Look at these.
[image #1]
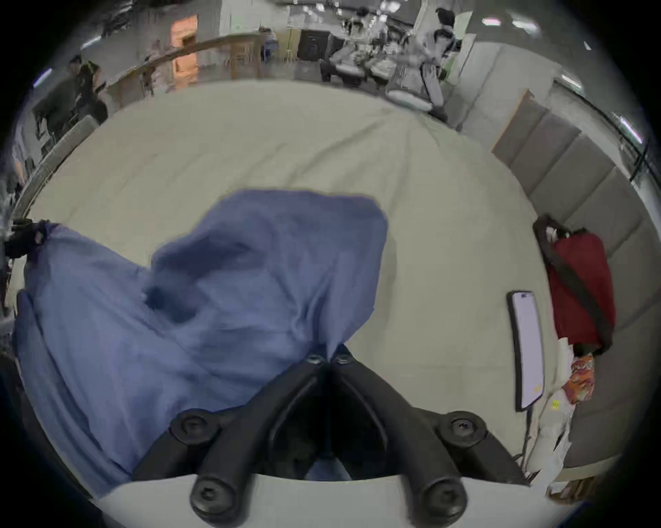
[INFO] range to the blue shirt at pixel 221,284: 11.3 cm
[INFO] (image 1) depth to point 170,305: 10.3 cm
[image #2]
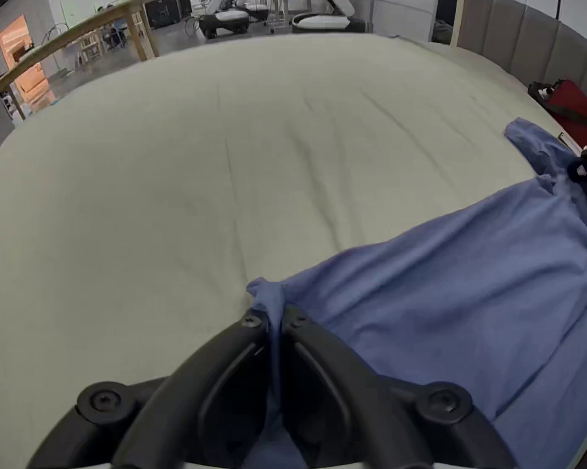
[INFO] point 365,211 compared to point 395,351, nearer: point 395,351
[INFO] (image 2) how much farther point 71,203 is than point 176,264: 3.0 cm
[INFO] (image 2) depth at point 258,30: 251.6 cm
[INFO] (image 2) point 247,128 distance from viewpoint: 24.0 cm
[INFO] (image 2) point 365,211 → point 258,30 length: 379.8 cm
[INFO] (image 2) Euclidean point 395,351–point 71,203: 32.0 cm
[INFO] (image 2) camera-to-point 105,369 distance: 10.6 cm
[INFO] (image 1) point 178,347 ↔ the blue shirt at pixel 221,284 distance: 5.2 cm
